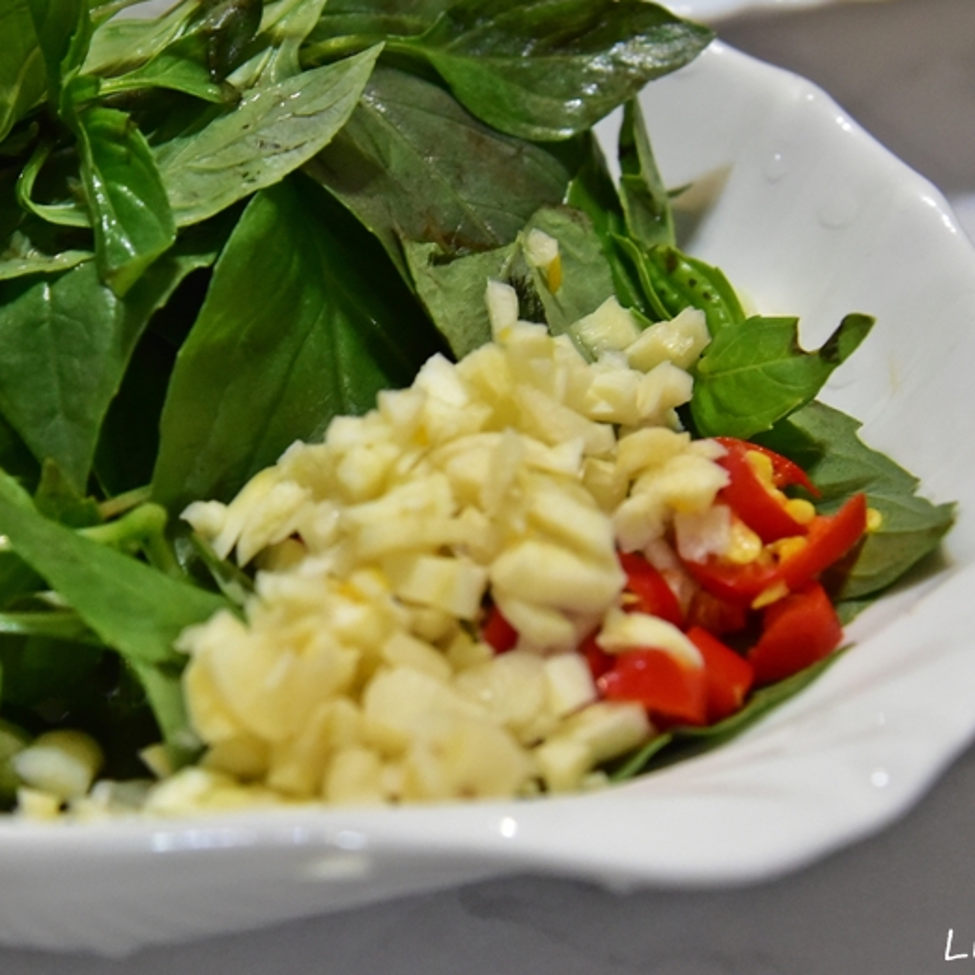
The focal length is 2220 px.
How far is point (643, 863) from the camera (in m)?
0.226
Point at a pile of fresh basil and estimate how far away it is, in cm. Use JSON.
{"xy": [114, 316], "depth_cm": 27.6}
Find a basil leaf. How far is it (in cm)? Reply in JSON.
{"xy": [284, 342], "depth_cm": 28.5}
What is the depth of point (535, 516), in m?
0.259
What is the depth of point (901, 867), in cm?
29.1
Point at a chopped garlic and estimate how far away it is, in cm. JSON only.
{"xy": [430, 568], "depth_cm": 25.4}
